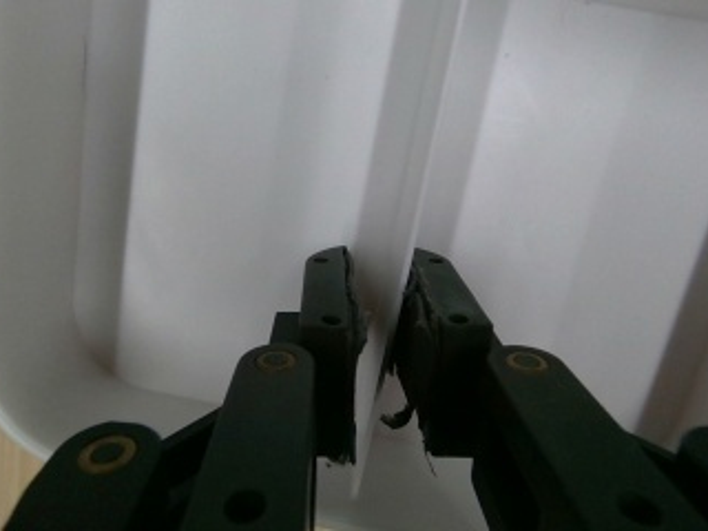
Query: Quick one: depth of the spot at pixel (538, 319)? Tell me briefly.
Result: Around 168 millimeters.
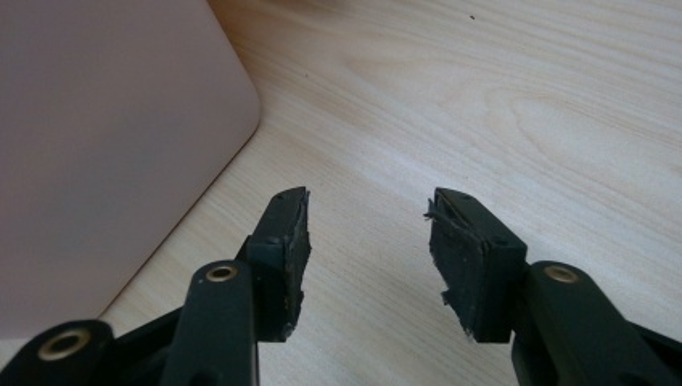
Query: Quick one: depth of the wooden table @ (497, 103)? Tell me briefly.
Result: Around 168 millimeters.
